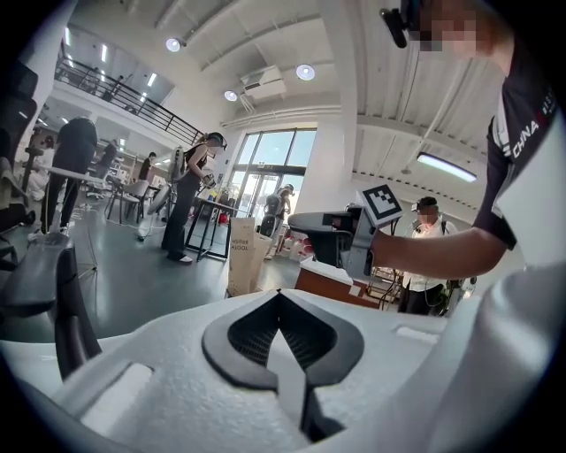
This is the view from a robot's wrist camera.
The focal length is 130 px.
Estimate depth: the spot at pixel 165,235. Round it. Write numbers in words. One hundred thirty-two centimetres
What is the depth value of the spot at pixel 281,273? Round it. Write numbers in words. Two hundred five centimetres
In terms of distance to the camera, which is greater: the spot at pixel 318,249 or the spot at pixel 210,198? The spot at pixel 210,198
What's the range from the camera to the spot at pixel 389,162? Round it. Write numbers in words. Two hundred twenty-two centimetres
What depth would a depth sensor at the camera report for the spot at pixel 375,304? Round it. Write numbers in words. Seventy-five centimetres
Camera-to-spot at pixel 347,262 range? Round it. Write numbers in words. Nineteen centimetres
